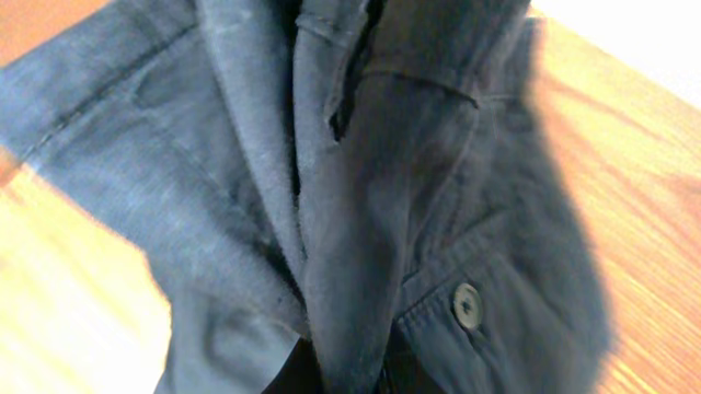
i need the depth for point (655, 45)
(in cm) Around 37.8 centimeters.
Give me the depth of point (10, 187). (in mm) 339 millimeters from the camera.
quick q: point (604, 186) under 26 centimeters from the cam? no
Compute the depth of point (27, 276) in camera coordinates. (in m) Point (27, 276) sits about 0.320 meters away.
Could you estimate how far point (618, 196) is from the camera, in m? 0.351 meters from the camera.
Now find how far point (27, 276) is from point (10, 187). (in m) Approximately 0.090 meters.
